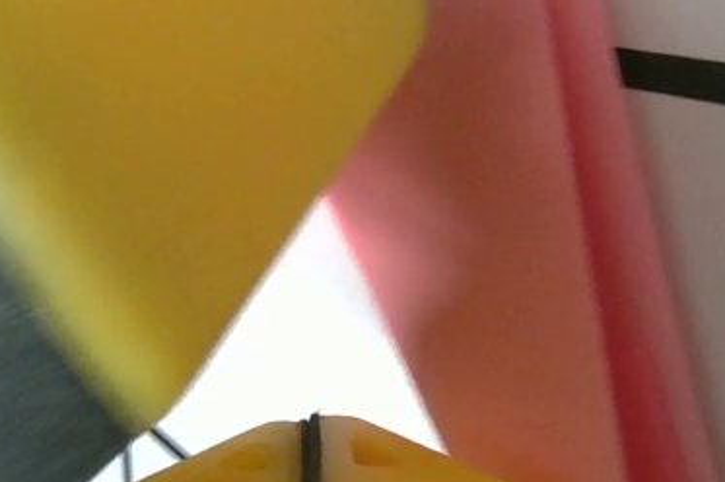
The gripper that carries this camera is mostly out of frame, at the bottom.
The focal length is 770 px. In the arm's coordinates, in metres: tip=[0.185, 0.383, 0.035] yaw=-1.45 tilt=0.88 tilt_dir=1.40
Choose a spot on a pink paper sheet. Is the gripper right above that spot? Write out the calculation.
Pink paper sheet: at (492, 205)
Spot straight below the gripper: (436, 396)
Gap right in the image ≈ 0.008 m
Gap up in the image ≈ 0.029 m
Image right, in the arm's axes = (cos(yaw), sin(yaw)) = (cos(-1.45), sin(-1.45)) = (0.121, -0.993)
Image up, in the arm's axes = (-sin(yaw), cos(yaw)) = (0.993, 0.121)
Move = gap right * image right + gap up * image up = 0.008 * (0.121, -0.993) + 0.029 * (0.993, 0.121) = (0.030, -0.004) m
Target = tip + move = (0.185, 0.383) + (0.030, -0.004) = (0.215, 0.379) m
Distance to move = sqrt(0.030^2 + (-0.004)^2) = 0.030 m
Lined up (within 0.02 m)? 0.030 >= 0.02, so no
